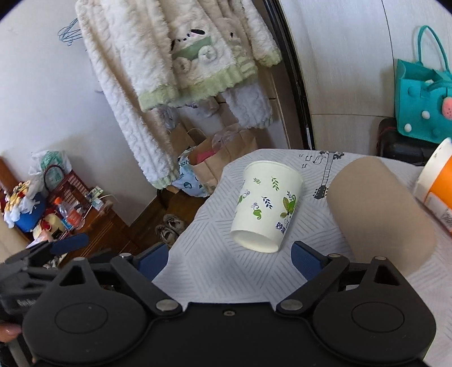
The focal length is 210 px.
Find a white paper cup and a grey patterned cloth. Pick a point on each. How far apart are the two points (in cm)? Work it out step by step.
White paper cup: pixel (270, 192), depth: about 20.2 cm
Grey patterned cloth: pixel (208, 268), depth: about 23.0 cm
Gap across the image: about 10.7 cm
Depth gap = 23.0 - 20.2 = 2.8 cm
Total distance = sqrt(gap across the image^2 + depth gap^2) = sqrt(10.7^2 + 2.8^2) = 11.1 cm
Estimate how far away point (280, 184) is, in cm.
20.6
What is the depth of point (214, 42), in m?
0.43
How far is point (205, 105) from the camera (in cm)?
105.7
